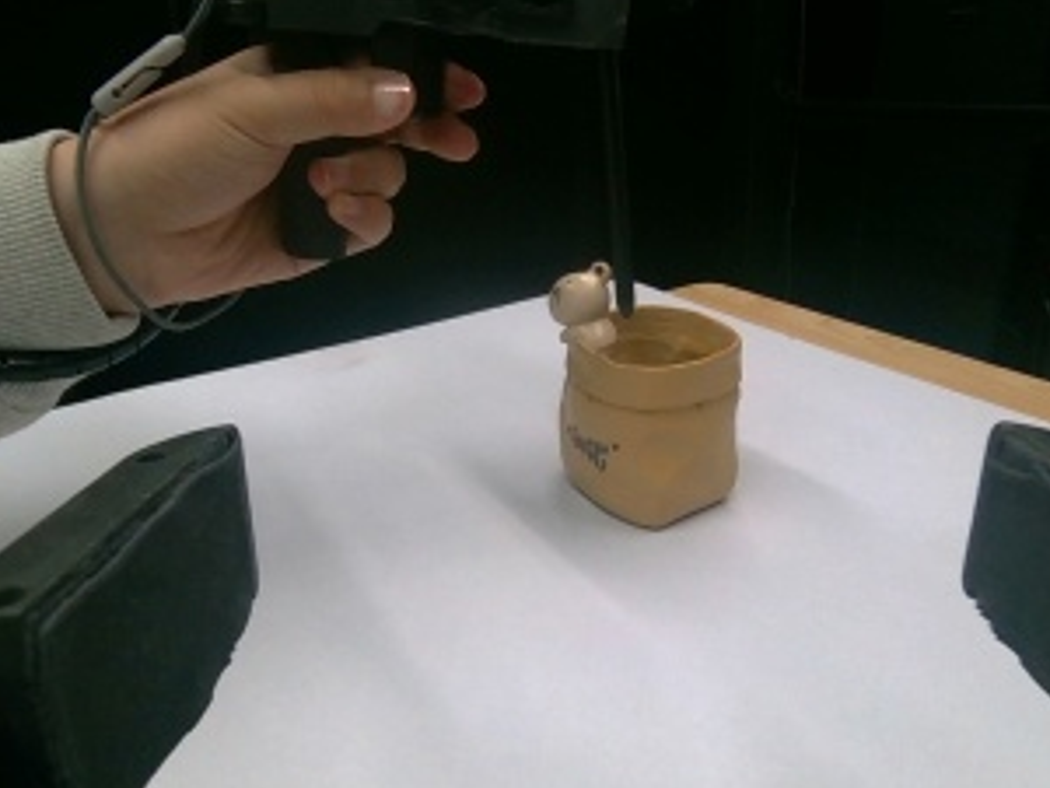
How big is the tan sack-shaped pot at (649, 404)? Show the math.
True size ≈ 10.6 cm
Edges: (646, 527), (654, 306)
Apparent size = √((654 − 646)² + (527 − 306)²) = 221 px
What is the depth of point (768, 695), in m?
0.244
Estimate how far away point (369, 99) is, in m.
0.251
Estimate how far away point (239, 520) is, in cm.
8.6
